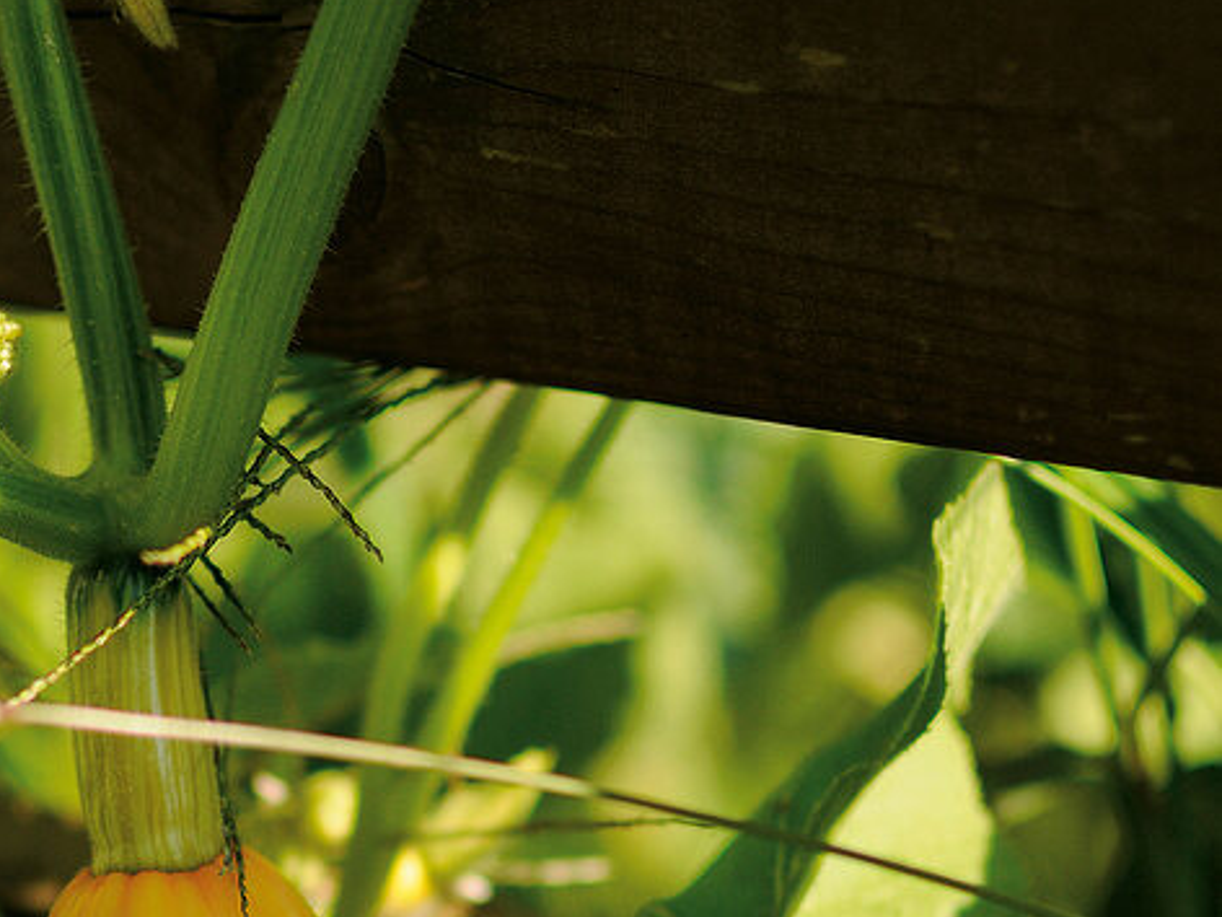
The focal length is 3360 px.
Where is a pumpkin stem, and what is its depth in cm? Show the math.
Pixel: (141, 677)
Edges: (122, 563), (161, 866)
Span in the image = sqrt((161 - 122)**2 + (866 - 563)**2) = 305 px
Real span ~ 5.6 cm
Distance from the camera = focal length * real span / span in the image = 3360 * 5.6 / 305 = 61.7 cm
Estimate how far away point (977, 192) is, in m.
0.575
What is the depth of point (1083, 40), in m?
0.553
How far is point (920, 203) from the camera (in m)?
0.582
